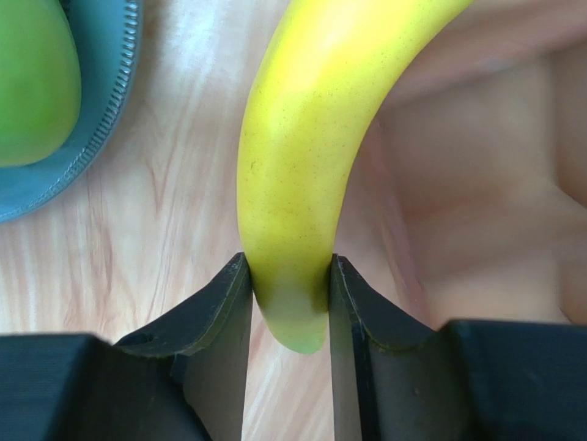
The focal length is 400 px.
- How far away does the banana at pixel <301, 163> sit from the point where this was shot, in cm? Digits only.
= 10.6
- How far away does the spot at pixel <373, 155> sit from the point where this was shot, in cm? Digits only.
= 13.8
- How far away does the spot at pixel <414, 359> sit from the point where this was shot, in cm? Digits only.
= 4.3
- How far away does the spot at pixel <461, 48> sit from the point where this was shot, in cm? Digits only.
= 13.1
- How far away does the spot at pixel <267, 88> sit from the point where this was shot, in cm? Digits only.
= 10.2
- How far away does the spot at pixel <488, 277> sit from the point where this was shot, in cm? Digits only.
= 22.1
